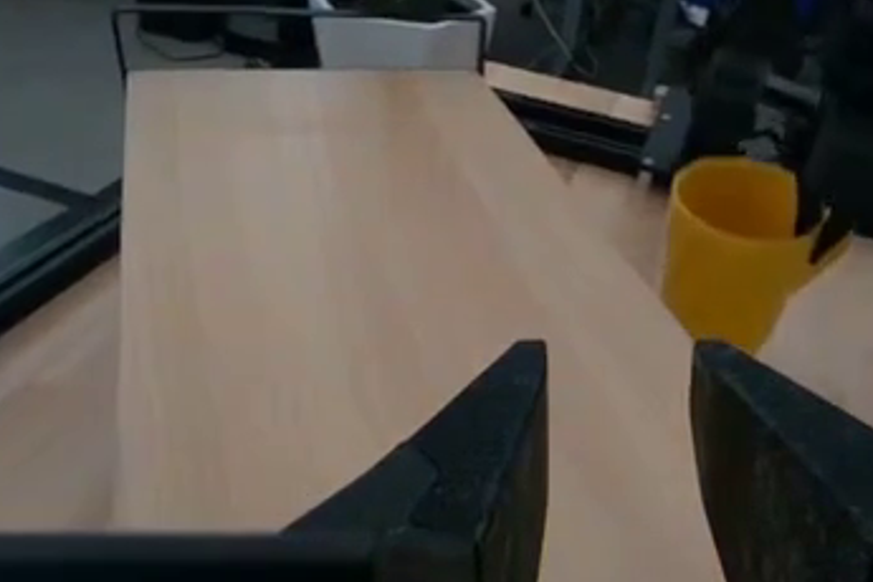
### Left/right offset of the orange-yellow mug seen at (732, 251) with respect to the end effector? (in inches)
Right 3.6 inches.

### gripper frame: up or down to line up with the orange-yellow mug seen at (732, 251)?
Down.

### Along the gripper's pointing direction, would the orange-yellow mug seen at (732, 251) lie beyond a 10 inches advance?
Yes.

